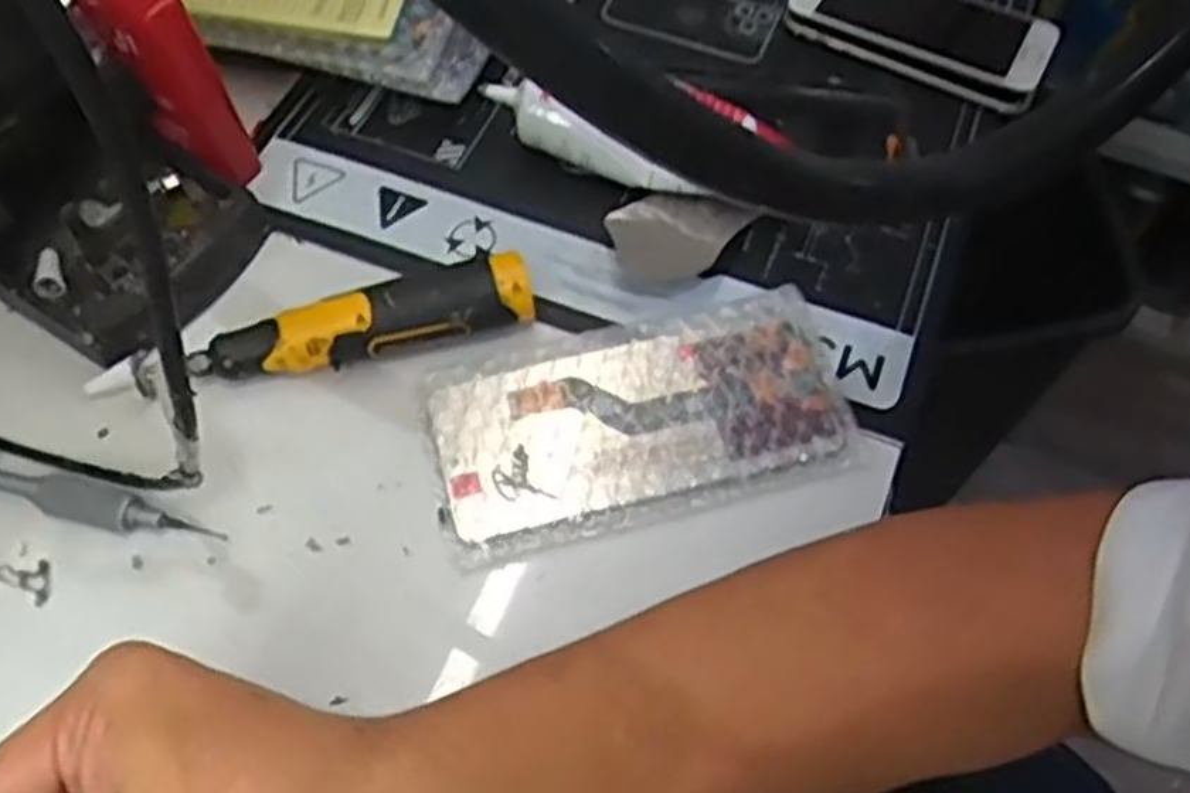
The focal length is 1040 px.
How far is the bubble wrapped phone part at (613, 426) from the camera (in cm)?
44.1
